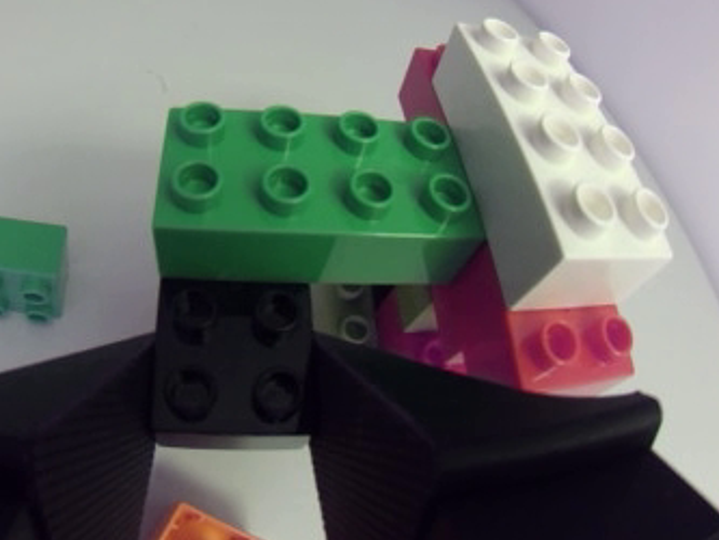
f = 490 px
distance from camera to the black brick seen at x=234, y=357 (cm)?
I'd estimate 9.3 cm.
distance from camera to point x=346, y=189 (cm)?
I'd estimate 9.3 cm.
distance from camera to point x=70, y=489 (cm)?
I'd estimate 4.6 cm.
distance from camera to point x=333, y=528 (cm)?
I'd estimate 8.2 cm.
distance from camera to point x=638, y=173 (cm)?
I'd estimate 49.7 cm.
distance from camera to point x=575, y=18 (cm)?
I'd estimate 59.0 cm.
